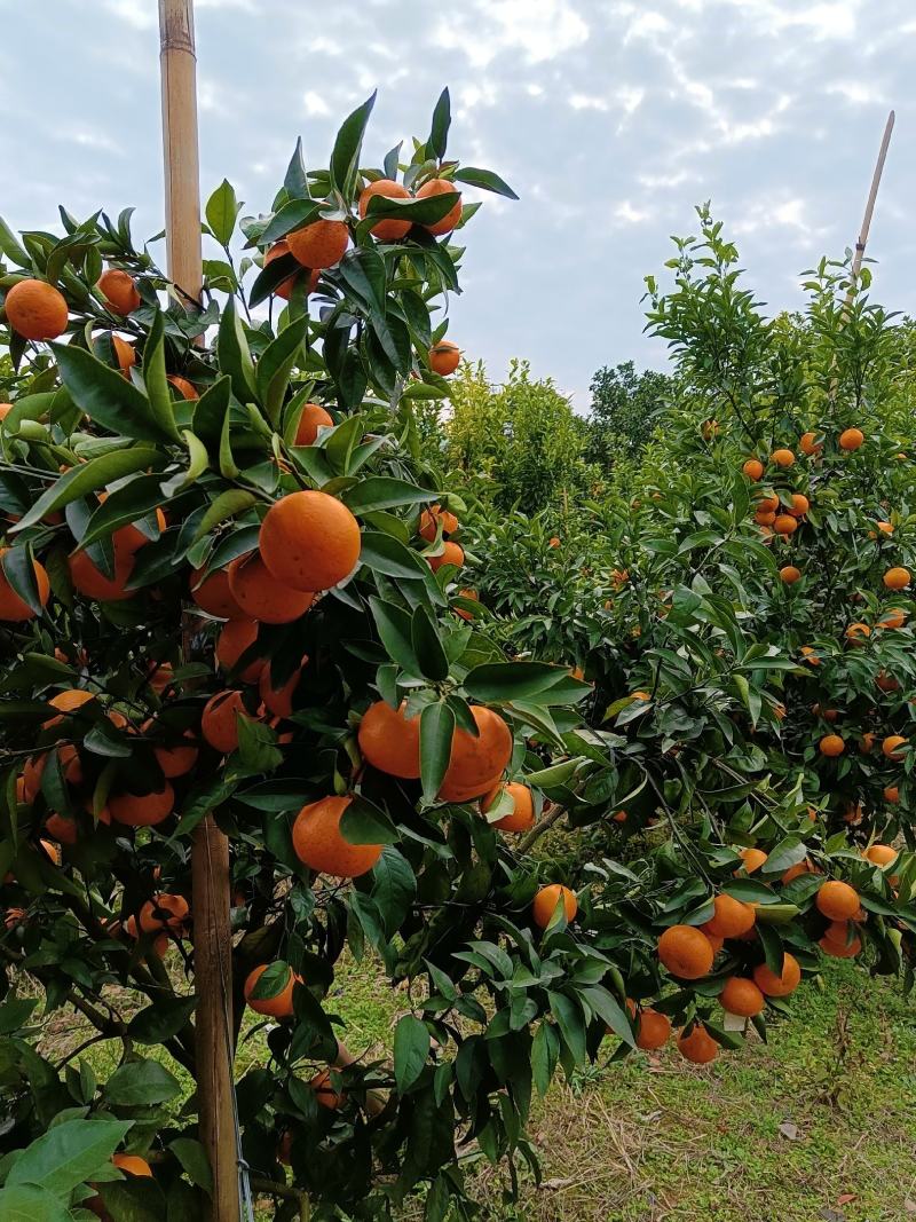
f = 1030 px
The z-distance from the camera to the surface at (57, 585) is 81cm.
Between the ripe orange seen at (309, 542) and the surface at (394, 793), the one more in the foreground is the ripe orange seen at (309, 542).
For the green leaf seen at (89, 480) versus the surface at (551, 680), closer to the camera is the green leaf seen at (89, 480).
